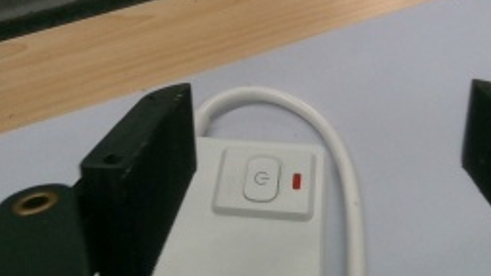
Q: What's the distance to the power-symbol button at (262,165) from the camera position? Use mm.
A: 169 millimetres
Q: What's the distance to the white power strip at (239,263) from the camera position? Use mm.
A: 148 millimetres
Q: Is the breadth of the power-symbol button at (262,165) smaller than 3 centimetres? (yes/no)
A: yes
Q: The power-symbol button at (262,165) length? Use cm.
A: 1.8 centimetres
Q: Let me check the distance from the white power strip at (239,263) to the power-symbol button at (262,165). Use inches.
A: 1.5 inches
